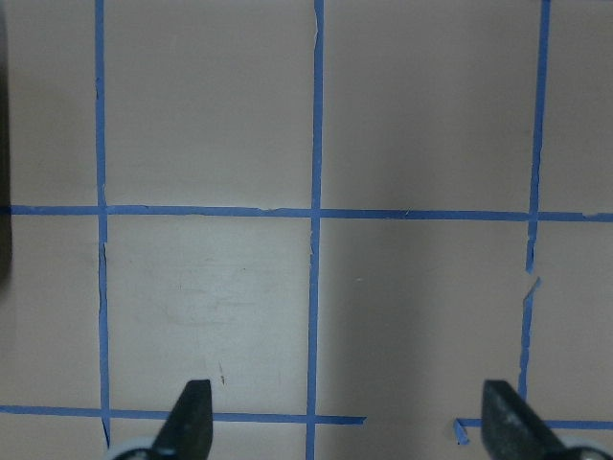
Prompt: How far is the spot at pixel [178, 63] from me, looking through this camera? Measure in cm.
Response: Approx. 48.7 cm

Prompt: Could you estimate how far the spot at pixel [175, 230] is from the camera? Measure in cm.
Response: Approx. 51.0 cm

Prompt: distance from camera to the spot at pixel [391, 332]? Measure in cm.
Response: Approx. 51.7 cm

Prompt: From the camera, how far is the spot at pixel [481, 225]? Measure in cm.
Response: Approx. 50.1 cm

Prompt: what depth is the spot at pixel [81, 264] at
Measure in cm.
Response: Approx. 51.6 cm

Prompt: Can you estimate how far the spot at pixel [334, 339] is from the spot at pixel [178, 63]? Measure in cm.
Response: Approx. 35.4 cm

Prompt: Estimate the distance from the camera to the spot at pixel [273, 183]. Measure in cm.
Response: Approx. 50.1 cm

